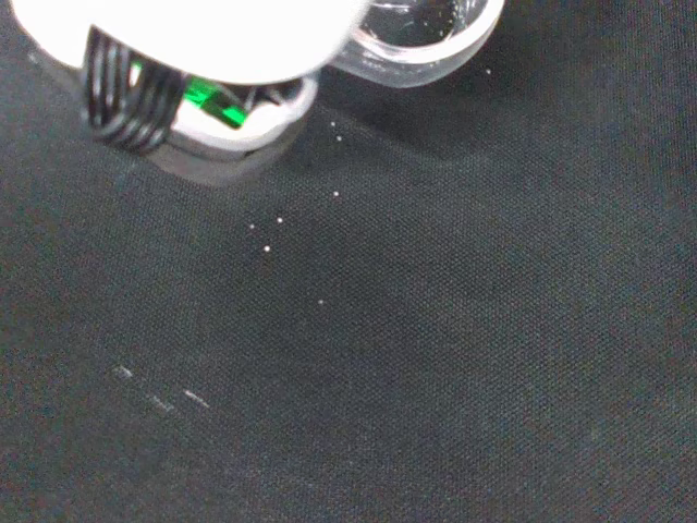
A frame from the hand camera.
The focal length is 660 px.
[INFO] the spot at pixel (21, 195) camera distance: 14.1 cm
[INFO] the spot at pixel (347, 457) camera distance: 12.7 cm
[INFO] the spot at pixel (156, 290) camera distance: 13.6 cm
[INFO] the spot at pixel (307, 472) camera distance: 12.6 cm
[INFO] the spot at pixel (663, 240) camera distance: 14.0 cm
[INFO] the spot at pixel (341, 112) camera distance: 14.8 cm
